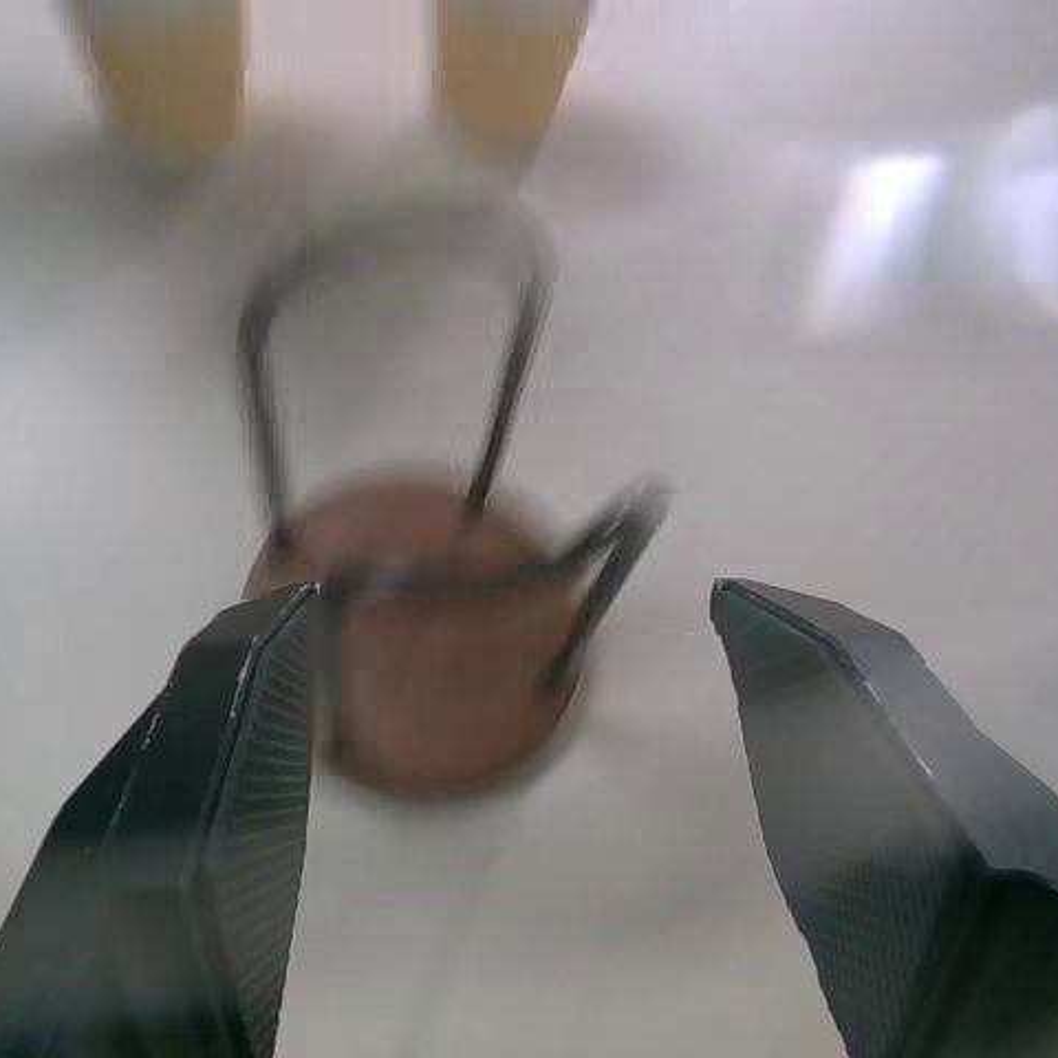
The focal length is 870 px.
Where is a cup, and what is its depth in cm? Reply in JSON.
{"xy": [166, 56], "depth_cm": 31.7}
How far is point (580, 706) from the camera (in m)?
0.250
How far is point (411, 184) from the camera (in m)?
0.358
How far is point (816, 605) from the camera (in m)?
0.089
